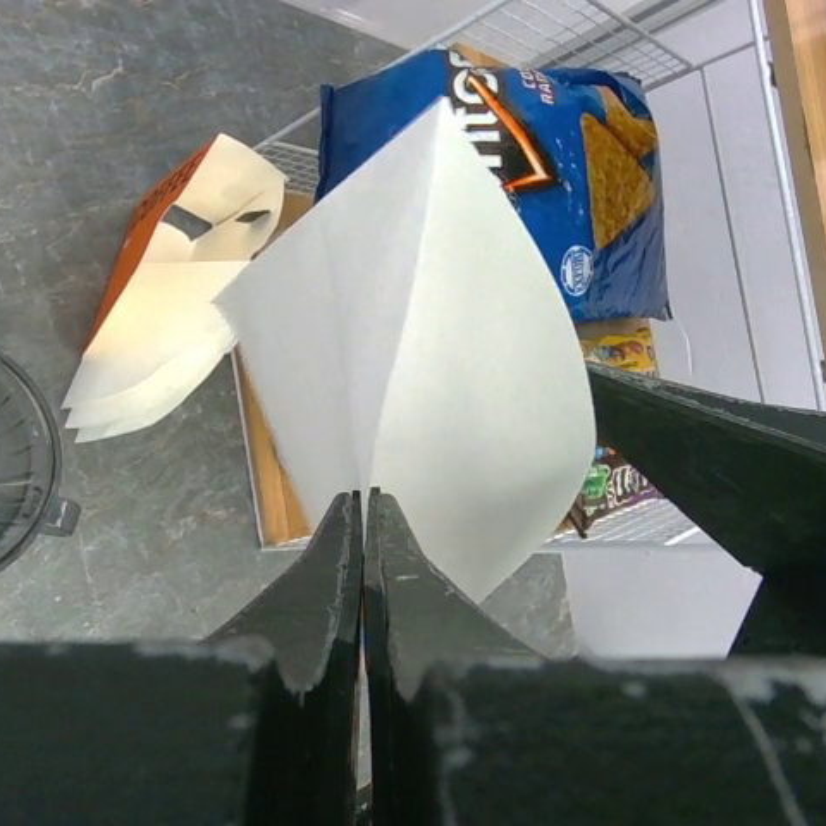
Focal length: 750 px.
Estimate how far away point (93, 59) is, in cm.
54.2
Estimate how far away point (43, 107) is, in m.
0.510
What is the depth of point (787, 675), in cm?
3.3
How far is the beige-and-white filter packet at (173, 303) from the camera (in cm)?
47.1
